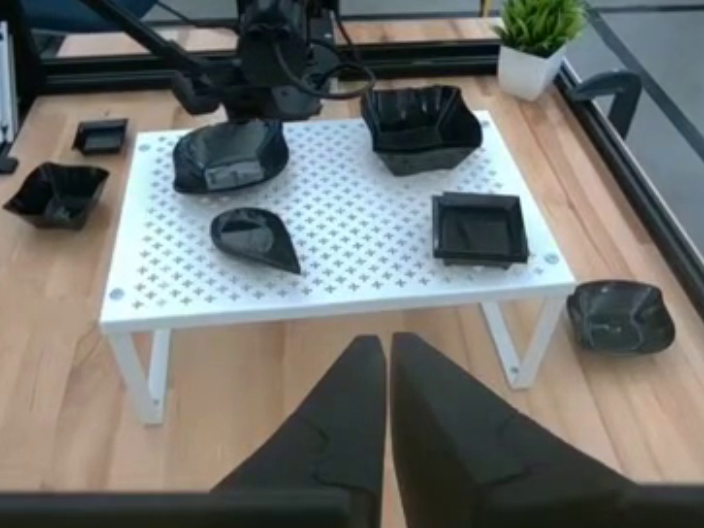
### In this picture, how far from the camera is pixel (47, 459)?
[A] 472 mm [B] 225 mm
A

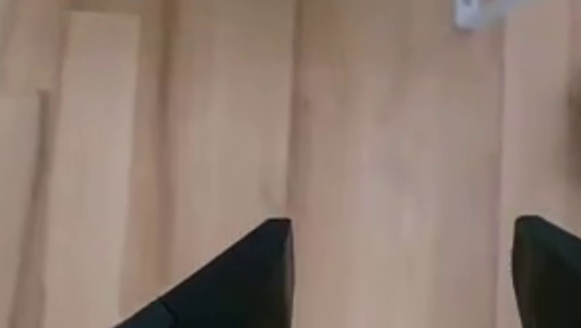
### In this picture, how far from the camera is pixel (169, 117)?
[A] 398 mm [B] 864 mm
A

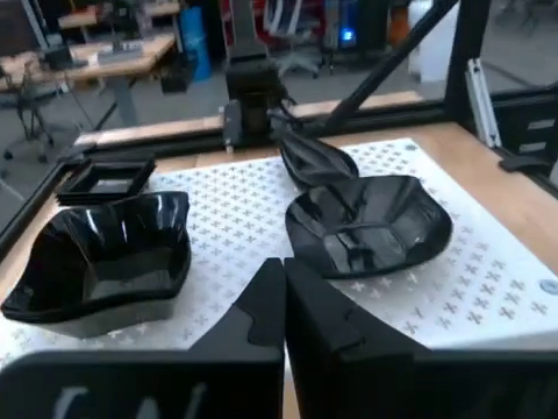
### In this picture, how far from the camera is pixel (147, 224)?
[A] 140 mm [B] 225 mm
B

